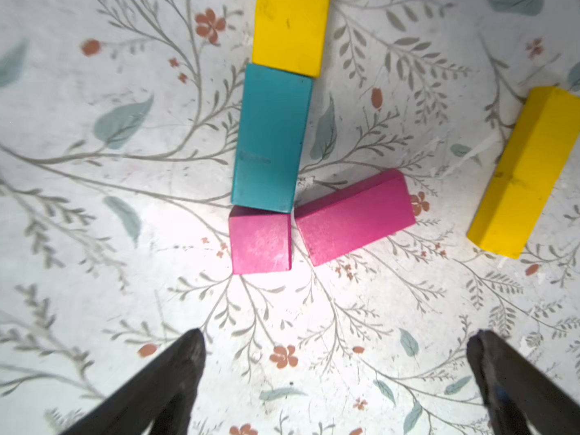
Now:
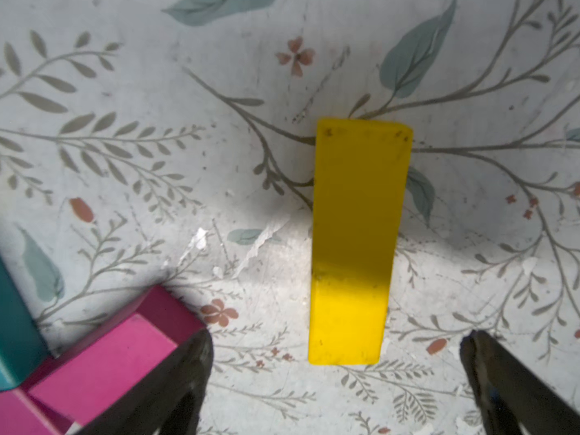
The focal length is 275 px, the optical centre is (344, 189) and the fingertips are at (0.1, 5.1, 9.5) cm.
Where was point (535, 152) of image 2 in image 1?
out of view
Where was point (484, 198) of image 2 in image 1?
out of view
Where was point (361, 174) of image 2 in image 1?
[561, 123]
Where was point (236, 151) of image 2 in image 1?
[481, 91]
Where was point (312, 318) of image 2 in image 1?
[488, 216]
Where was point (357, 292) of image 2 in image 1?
[529, 200]
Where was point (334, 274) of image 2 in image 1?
[523, 183]
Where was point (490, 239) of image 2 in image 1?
out of view
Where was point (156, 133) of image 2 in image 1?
[445, 64]
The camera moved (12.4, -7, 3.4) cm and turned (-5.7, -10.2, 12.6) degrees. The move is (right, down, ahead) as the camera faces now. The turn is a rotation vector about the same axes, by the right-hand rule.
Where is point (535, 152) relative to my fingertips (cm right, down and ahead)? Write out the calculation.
Match in image 1: out of view, so can't triangulate
Depth ≈ 10.5 cm
Right of the camera = (x − centre x) × depth / focal length = (535 − 344) × 10.5 / 275 = 7.3 cm
Down from the camera = (y − centre y) × depth / focal length = (152 − 189) × 10.5 / 275 = -1.4 cm
From the fingertips = (right, down, depth) − fingertips = (7.3, -1.4, 10.5) − (0.1, 5.1, 9.5) = (7.2, -6.5, 1.0) cm
Between the fingers? no
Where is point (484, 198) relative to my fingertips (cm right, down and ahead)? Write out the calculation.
Match in image 1: out of view, so can't triangulate
Depth ≈ 11.0 cm
Right of the camera = (x − centre x) × depth / focal length = (484 − 344) × 11.0 / 275 = 5.6 cm
Down from the camera = (y − centre y) × depth / focal length = (198 − 189) × 11.0 / 275 = 0.4 cm
From the fingertips = (right, down, depth) − fingertips = (5.6, 0.4, 11.0) − (0.1, 5.1, 9.5) = (5.5, -4.7, 1.5) cm
Between the fingers? no
